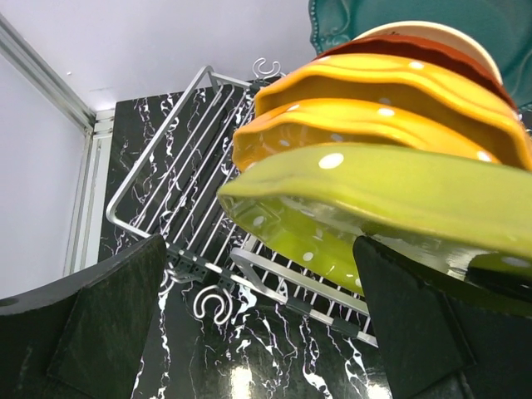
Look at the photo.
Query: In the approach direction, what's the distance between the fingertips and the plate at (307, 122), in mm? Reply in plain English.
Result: 45 mm more.
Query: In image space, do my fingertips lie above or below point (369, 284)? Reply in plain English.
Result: The fingertips appear above point (369, 284) in the photo.
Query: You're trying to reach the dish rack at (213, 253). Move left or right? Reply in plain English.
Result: Left, as far as I can tell.
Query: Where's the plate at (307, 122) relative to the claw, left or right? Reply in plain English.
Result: For the plate at (307, 122), it's right.
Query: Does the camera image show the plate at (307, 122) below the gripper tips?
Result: No.
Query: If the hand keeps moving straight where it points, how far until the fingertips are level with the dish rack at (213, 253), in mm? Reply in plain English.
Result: Approximately 181 mm.
